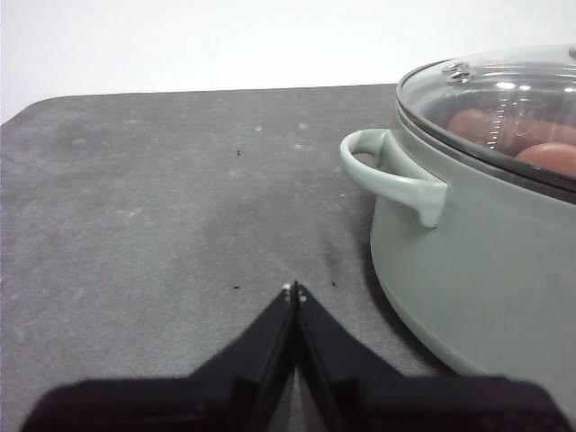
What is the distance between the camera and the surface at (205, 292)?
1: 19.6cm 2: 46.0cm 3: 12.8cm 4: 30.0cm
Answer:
4
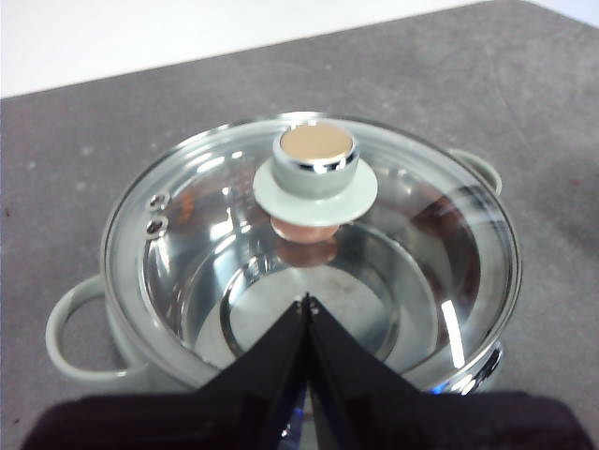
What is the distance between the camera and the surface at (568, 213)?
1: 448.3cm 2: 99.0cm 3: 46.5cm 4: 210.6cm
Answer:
3
